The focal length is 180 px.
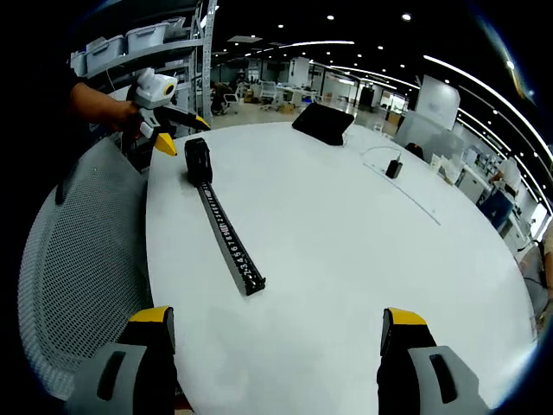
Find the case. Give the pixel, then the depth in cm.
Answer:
(197, 159), 31.8 cm

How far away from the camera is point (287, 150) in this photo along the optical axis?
0.477m

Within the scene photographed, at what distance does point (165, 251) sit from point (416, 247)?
420 millimetres

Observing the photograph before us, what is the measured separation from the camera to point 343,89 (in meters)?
4.522

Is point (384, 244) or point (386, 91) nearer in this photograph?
point (384, 244)

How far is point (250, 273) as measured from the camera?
203mm

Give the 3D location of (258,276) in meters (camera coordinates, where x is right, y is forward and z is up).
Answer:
(-0.022, 0.200, -0.065)

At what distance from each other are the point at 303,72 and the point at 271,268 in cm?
630.4

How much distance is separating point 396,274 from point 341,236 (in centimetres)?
10.8

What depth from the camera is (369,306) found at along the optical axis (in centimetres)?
19.2

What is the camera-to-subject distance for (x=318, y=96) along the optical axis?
170.26 inches

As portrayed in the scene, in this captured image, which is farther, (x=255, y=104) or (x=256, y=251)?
(x=255, y=104)

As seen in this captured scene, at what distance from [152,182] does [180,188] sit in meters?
0.093

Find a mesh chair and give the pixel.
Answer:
[79, 260]

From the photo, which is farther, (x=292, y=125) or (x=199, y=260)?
(x=292, y=125)

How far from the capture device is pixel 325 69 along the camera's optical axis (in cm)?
436.4

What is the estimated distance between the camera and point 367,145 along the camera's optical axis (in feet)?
1.986

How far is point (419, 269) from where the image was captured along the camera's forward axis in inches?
9.12

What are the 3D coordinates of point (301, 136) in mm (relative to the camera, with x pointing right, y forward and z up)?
(79, 579, 281)
